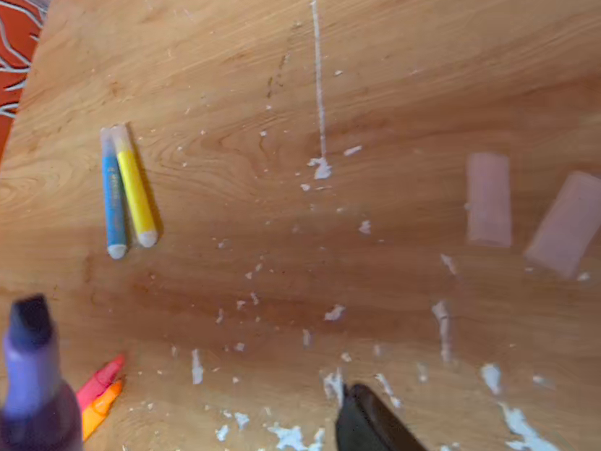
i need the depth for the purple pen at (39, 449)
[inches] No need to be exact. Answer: Roughly 3 inches
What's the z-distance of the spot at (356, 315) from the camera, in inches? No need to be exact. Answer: Roughly 11 inches
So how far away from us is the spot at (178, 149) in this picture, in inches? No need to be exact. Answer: Roughly 15 inches
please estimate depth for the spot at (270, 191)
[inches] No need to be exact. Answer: Roughly 13 inches
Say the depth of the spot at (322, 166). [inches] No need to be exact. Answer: Roughly 12 inches
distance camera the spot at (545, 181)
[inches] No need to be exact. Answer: Roughly 9 inches
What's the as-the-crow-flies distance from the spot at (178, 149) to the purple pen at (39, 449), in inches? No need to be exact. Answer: Roughly 13 inches
